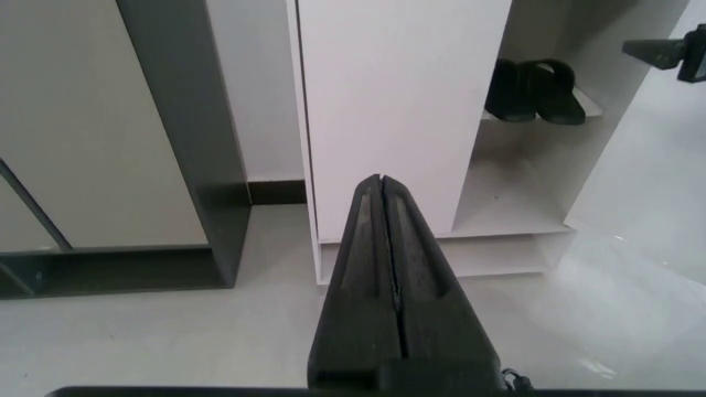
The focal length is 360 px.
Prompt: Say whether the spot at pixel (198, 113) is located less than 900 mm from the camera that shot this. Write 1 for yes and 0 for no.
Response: 1

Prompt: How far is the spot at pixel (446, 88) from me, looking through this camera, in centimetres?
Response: Roughly 42.2 cm.

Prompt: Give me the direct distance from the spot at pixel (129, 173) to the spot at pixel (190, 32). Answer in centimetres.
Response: Roughly 21.4 cm.

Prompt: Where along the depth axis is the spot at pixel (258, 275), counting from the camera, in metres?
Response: Roughly 0.684 m.

